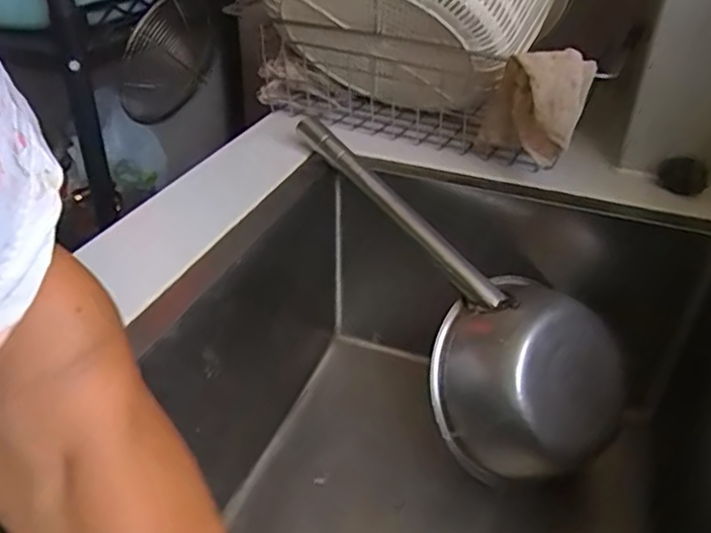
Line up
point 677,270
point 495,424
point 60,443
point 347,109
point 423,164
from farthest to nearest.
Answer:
point 347,109 → point 423,164 → point 677,270 → point 495,424 → point 60,443

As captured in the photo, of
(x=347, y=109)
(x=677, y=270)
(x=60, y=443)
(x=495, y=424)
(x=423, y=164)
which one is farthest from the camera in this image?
(x=347, y=109)

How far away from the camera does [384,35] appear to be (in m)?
0.604

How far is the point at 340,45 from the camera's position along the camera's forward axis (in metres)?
0.639

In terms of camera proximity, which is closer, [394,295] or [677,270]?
[677,270]

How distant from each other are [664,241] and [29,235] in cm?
52.7

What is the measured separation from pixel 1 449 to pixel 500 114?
50.2 centimetres

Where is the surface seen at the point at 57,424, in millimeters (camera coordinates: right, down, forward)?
(-114, 60, 252)

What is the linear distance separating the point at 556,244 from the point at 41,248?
0.533 meters

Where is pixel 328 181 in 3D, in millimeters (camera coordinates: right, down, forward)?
(-26, -82, 631)

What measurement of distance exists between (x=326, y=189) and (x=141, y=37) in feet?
0.989

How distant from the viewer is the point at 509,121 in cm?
61.1

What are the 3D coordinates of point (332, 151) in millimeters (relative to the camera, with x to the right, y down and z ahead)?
(-21, -108, 608)

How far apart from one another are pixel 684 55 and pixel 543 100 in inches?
7.73

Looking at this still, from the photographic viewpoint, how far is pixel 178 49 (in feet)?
2.558

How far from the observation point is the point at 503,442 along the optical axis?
0.518 meters

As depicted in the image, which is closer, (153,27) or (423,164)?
(423,164)

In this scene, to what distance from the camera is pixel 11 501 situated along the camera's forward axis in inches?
10.25

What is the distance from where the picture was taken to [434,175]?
0.613 m

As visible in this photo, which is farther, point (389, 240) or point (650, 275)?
point (389, 240)

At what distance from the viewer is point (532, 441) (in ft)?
1.645

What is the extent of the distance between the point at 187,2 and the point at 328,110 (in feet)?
0.767

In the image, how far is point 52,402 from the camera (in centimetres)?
25.2
